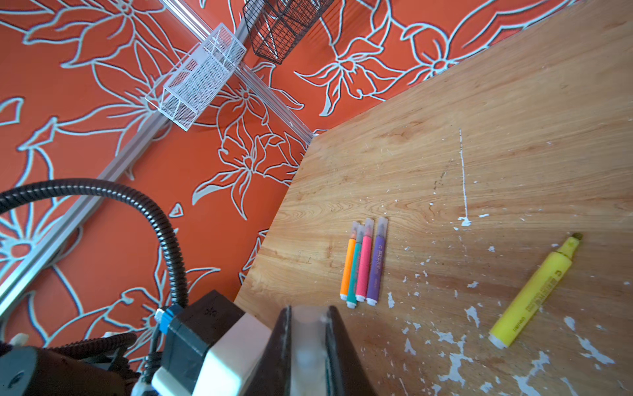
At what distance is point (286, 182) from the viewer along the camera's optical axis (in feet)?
2.789

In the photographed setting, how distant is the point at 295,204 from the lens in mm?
685

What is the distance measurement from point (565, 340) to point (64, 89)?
0.919m

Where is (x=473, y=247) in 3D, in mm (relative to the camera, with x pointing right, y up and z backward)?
(200, -63, -269)

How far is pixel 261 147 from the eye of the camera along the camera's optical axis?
2.644 ft

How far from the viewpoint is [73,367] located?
0.129 meters

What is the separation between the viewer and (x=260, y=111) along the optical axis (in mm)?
821

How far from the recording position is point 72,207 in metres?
0.488

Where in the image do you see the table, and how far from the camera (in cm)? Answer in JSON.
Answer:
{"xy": [480, 102], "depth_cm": 37.9}

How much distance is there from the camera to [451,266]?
276 millimetres

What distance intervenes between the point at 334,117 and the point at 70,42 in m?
0.720

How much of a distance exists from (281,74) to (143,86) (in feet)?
1.315

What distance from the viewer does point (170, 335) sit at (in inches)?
4.27

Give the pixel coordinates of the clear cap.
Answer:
(307, 329)

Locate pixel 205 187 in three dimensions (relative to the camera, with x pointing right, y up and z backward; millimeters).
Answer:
(-316, 12, -678)

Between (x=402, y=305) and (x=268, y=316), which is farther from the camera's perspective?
(x=268, y=316)

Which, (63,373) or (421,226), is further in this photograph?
(421,226)

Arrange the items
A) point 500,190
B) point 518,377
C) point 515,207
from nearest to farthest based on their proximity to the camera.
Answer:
point 518,377
point 515,207
point 500,190

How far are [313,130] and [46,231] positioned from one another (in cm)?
78.0
